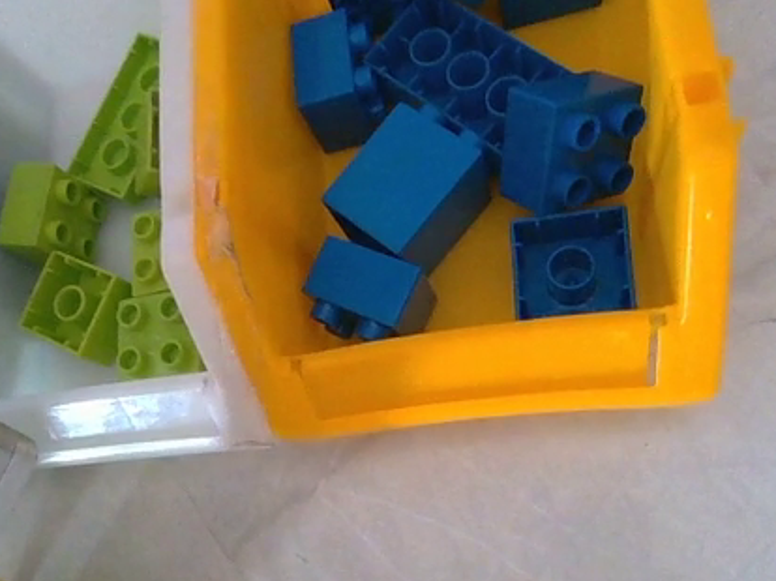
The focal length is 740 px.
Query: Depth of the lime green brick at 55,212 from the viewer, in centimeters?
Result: About 27.1 cm
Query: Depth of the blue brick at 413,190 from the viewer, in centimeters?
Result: About 21.5 cm
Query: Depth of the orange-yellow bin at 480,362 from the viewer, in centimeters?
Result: About 19.1 cm
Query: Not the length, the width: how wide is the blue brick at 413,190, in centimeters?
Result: About 4.1 cm
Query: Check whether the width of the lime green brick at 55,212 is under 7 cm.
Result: Yep
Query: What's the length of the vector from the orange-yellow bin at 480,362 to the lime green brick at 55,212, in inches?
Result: About 6.7 in
